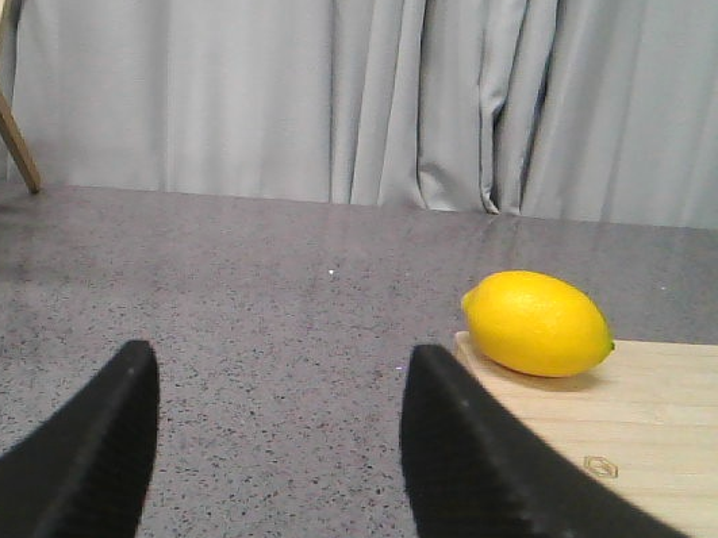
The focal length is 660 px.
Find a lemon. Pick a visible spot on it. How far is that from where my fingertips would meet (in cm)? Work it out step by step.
Where the fingertips would meet: at (283, 387), depth ≈ 11.6 cm
Lemon: at (533, 321), depth ≈ 40.5 cm
Forward = object depth − fingertip depth = 40.5 − 11.6 = 28.9 cm
Right of the fingertips ≈ 15.0 cm
Down from the fingertips ≈ 4.1 cm
Total distance = √(forward² + right² + down²) = √(28.9² + 15.0² + 4.1²) = 32.8 cm
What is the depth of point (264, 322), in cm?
50.5
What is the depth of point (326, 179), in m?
0.804
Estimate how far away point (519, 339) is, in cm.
40.7
